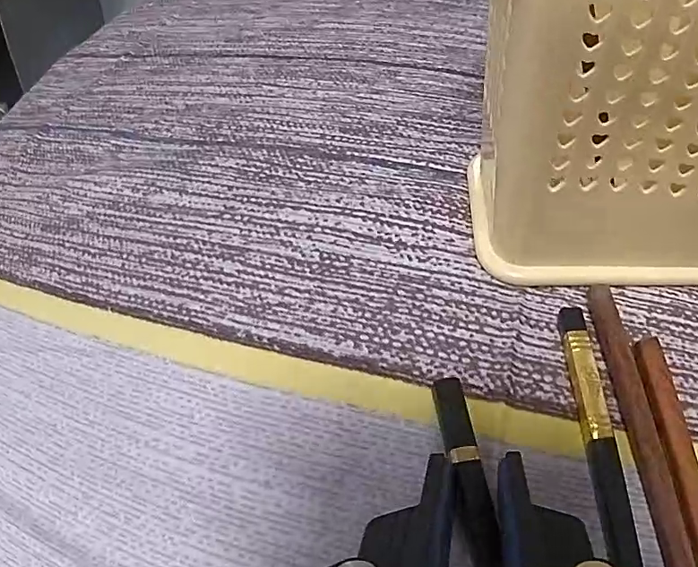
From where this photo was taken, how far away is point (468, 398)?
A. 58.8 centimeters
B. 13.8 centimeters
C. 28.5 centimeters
B

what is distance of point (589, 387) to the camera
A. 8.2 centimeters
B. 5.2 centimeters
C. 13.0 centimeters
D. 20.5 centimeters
C

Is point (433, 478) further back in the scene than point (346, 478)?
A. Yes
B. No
B

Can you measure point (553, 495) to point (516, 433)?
1.9 centimeters.

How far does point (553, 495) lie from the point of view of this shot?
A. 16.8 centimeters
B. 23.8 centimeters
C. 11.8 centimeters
C

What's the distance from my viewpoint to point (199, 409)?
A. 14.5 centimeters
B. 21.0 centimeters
A

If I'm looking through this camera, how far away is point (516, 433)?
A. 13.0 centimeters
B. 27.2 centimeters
A

